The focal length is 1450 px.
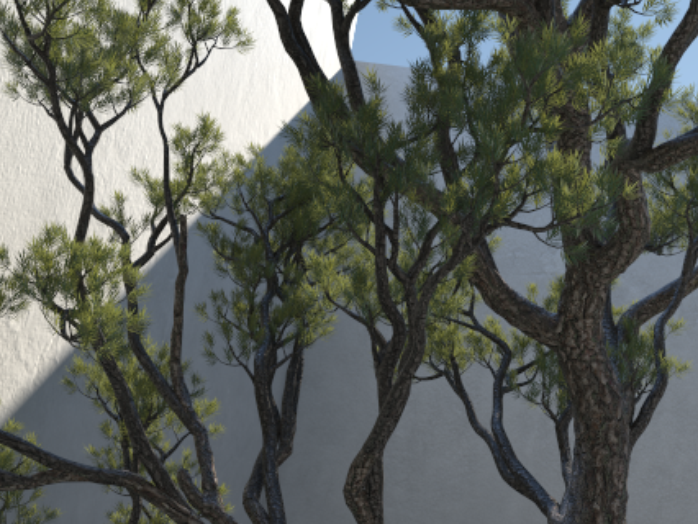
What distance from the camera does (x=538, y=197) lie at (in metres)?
2.32

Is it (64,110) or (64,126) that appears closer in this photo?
(64,126)

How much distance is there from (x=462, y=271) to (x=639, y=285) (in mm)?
3172

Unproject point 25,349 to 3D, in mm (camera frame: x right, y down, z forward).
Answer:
(-904, 251, 4158)

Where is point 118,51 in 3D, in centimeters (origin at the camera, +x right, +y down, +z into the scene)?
(-47, -43, 313)

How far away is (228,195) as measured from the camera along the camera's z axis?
540cm

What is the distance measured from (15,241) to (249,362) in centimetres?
189

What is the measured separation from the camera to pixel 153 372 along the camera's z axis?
10.6ft

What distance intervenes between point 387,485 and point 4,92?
273 centimetres

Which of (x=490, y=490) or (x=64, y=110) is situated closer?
(x=64, y=110)

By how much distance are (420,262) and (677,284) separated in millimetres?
903

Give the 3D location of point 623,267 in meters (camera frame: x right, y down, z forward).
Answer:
(0.55, 0.01, 2.88)

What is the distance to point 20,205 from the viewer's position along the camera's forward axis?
405 centimetres

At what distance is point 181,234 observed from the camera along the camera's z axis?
323 centimetres

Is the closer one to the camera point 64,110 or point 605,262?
point 605,262

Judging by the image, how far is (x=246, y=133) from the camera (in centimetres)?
548

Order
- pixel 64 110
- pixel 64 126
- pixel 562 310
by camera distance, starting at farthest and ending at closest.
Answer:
pixel 64 110, pixel 562 310, pixel 64 126

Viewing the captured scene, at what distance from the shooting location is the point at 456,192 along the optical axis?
2.35m

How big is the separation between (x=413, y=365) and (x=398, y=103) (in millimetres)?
3913

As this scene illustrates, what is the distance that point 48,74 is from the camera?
284cm

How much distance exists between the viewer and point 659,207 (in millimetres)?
3513

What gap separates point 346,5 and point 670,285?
3.15 feet

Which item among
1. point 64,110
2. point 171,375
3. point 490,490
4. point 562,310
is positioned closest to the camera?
point 562,310
